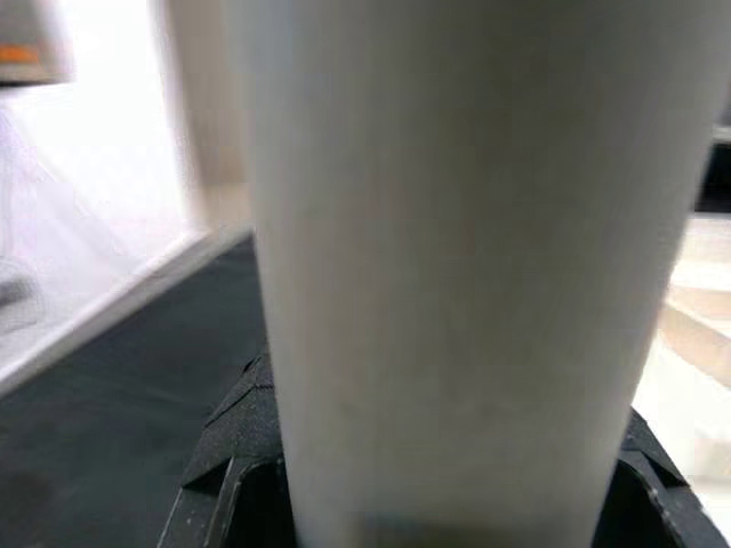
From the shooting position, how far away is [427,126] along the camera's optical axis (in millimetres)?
37

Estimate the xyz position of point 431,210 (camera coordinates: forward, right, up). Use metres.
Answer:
(0.040, 0.006, 0.005)

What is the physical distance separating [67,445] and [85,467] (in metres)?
0.028

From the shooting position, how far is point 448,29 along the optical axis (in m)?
0.034

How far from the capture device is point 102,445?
0.302 metres

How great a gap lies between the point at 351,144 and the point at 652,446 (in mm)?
66

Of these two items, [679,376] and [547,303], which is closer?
[547,303]

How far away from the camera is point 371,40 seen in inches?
1.40

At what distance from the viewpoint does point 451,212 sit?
40mm

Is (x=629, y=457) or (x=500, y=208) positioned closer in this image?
(x=500, y=208)

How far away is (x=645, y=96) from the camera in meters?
0.036

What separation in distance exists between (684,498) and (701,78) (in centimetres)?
5.6

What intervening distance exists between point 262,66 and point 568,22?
25mm

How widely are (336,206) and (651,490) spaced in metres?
0.058

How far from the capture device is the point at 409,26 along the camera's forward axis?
35mm

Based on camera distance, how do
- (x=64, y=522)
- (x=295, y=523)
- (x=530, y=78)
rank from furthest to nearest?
(x=64, y=522) → (x=295, y=523) → (x=530, y=78)

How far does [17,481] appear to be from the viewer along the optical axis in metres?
0.279

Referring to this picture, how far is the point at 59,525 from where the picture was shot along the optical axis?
25.2 centimetres

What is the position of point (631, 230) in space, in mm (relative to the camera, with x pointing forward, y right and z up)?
(42, 24, 4)

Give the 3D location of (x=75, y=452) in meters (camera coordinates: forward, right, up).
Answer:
(0.298, -0.188, -0.119)

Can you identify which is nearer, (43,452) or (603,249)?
(603,249)

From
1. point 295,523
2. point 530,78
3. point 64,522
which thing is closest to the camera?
point 530,78
